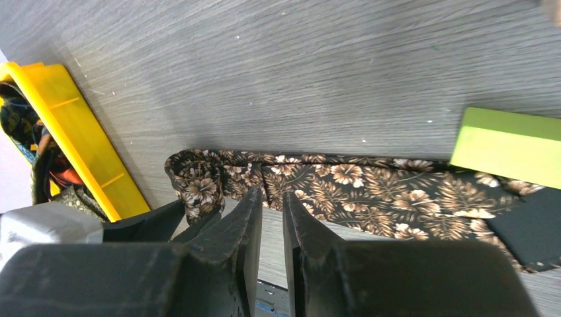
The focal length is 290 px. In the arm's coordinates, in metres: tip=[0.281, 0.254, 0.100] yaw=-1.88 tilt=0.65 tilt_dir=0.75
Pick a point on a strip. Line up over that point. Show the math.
Strip: pixel (370, 188)
Where the gripper would land: (338, 132)
Error right in the picture ≈ 0.033 m
Error up in the picture ≈ -0.034 m
Picture right, in the arm's axes = (cos(yaw), sin(yaw)) = (cos(-1.88), sin(-1.88)) = (-0.304, -0.953)
Picture up, in the arm's axes = (-sin(yaw), cos(yaw)) = (0.953, -0.304)
Move = error right × picture right + error up × picture up = 0.033 × (-0.304, -0.953) + (-0.034) × (0.953, -0.304) = (-0.042, -0.021) m
New position = tip + move = (0.281, 0.254) + (-0.042, -0.021) = (0.239, 0.233) m
Distance to move = √((-0.042)² + (-0.021)²) = 0.047 m
Lined up already (within 0.02 m)? 0.047 ≥ 0.02, so no
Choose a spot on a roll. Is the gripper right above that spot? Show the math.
Roll: pixel (194, 181)
Where the gripper would land: (338, 132)
Error right in the picture ≈ -0.127 m
Error up in the picture ≈ -0.074 m
Picture right, in the arm's axes = (cos(yaw), sin(yaw)) = (cos(-1.88), sin(-1.88)) = (-0.304, -0.953)
Picture up, in the arm's axes = (-sin(yaw), cos(yaw)) = (0.953, -0.304)
Move = error right × picture right + error up × picture up = -0.127 × (-0.304, -0.953) + (-0.074) × (0.953, -0.304) = (-0.032, 0.144) m
New position = tip + move = (0.281, 0.254) + (-0.032, 0.144) = (0.249, 0.398) m
Distance to move = √((-0.032)² + 0.144²) = 0.148 m
Lined up (within 0.02 m)? 0.148 ≥ 0.02, so no
